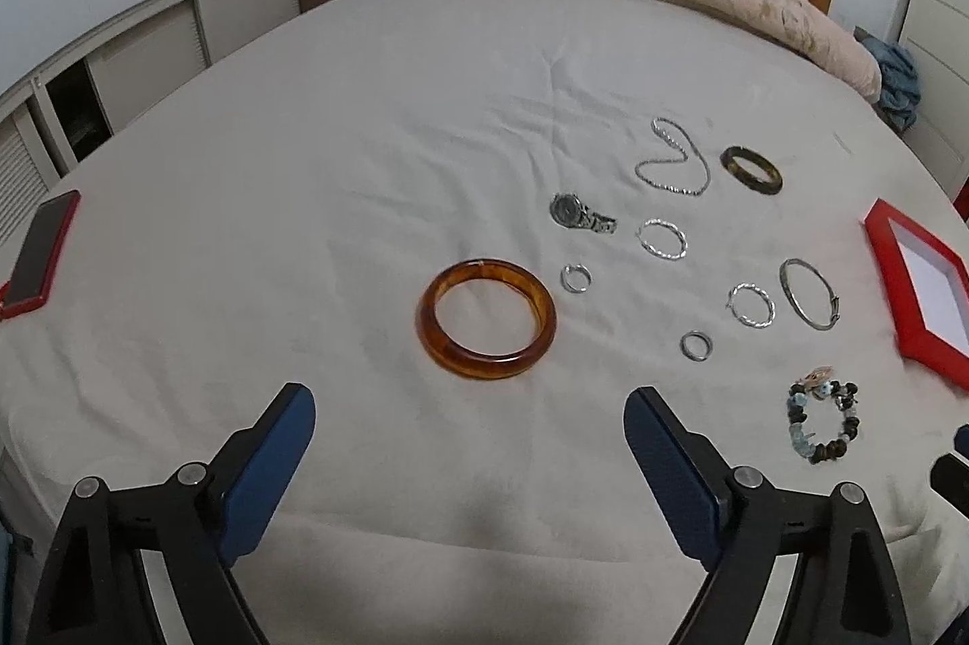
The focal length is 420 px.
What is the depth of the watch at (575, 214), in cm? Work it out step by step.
Real size ≈ 4.6 cm
Edge pixels: (552, 200), (605, 233)
Size in pixels = sqrt((605 - 552)^2 + (233 - 200)^2) = 62 px
Depth = focal length * real size / size in pixels = 420 * 4.6 / 62 = 31.2 cm
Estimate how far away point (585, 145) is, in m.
0.358
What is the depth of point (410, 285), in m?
0.245
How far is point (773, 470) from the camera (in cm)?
16.6
